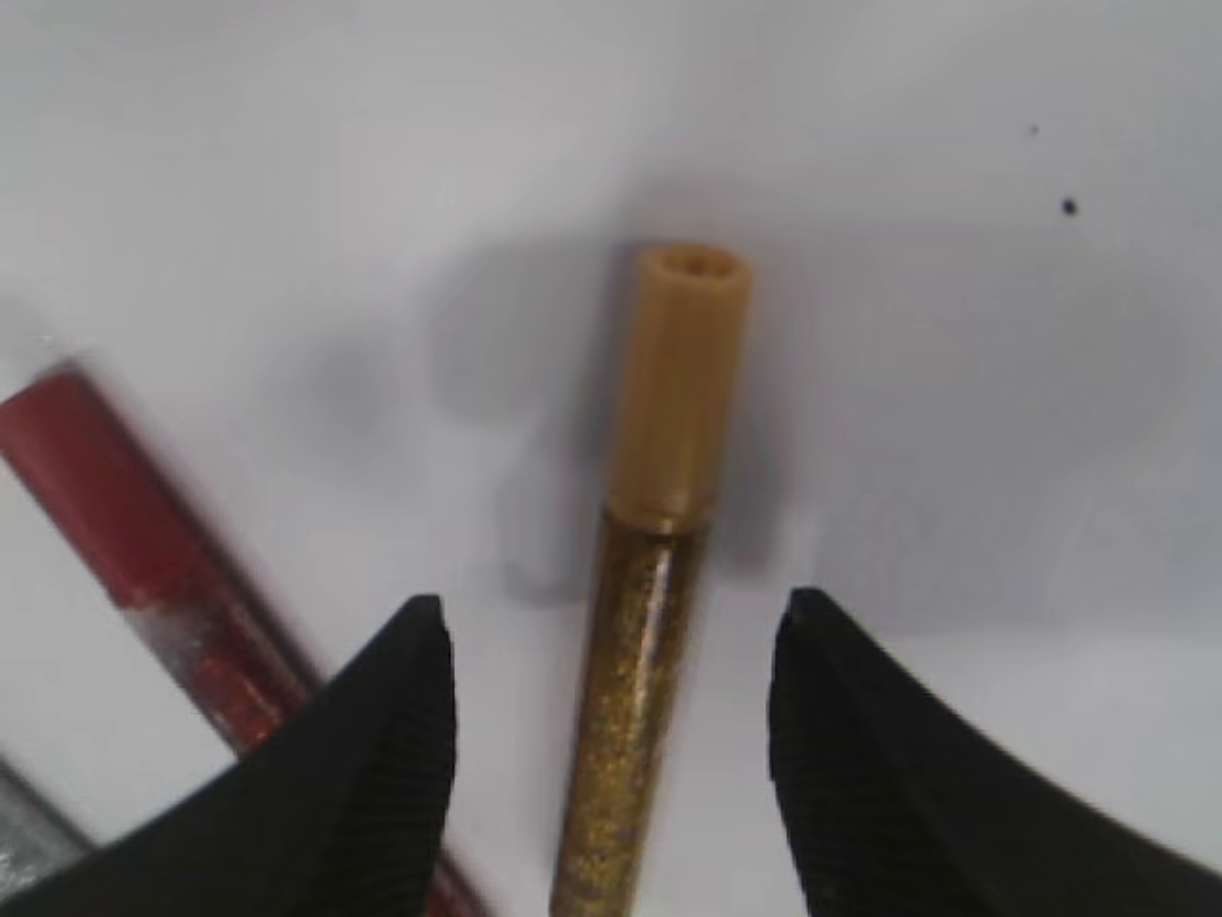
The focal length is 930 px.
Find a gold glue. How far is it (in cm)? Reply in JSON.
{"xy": [659, 575], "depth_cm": 11.7}
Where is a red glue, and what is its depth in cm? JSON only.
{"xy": [153, 554], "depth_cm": 13.2}
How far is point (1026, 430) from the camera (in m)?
0.114
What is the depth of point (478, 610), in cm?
14.1
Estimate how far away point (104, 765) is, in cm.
17.5
